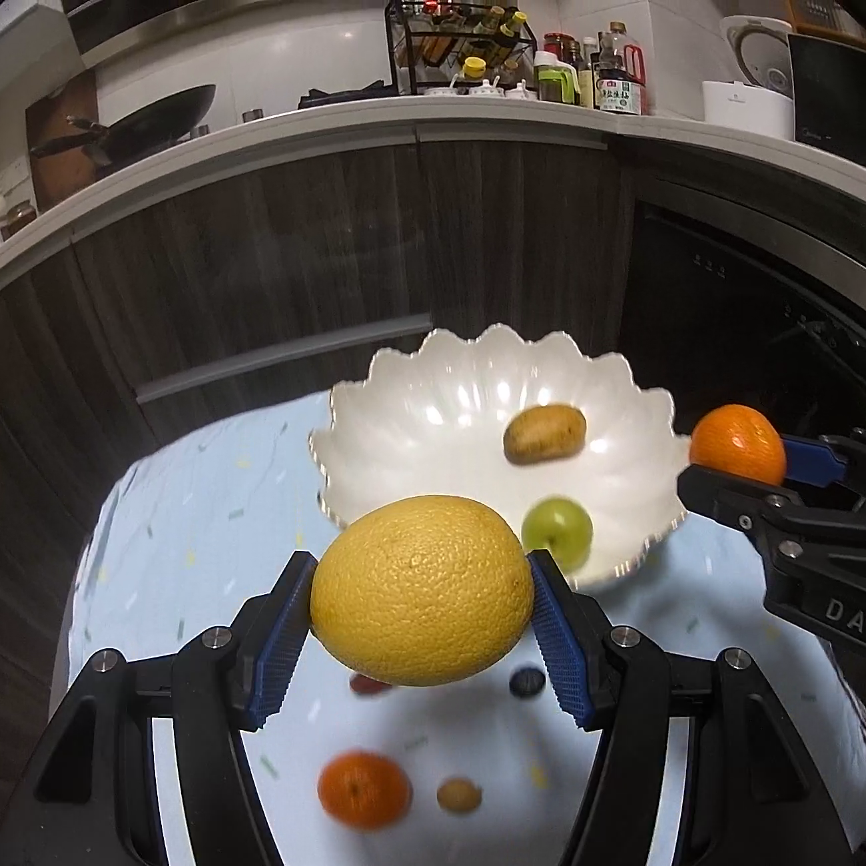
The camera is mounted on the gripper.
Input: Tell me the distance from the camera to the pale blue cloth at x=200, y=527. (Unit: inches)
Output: 12.5 in.
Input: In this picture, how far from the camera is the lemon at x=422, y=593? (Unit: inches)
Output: 3.3 in.
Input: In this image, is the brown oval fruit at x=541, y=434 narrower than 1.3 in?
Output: No.
